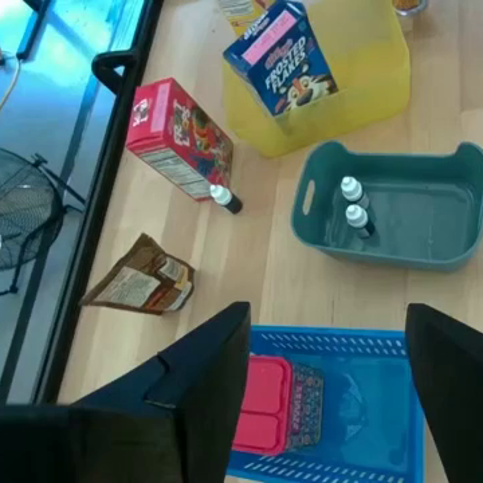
Relative to the hand, does the yellow tray at (x=356, y=26) fall on the left or right? Right
Relative to the hand, does the red carton at (x=177, y=140) fall on the left or right? Left
Relative to the hand, does the blue carton at (x=275, y=58) fall on the left or right? Left
How far forward must the end effector still travel before its fingertips draw level with the yellow tray at (x=356, y=26)? ~42.9 cm
What's the approach distance from the fingertips to the blue carton at (x=275, y=58)? ~32.0 cm
i need the depth for the red carton at (x=177, y=140) ~41.1 cm
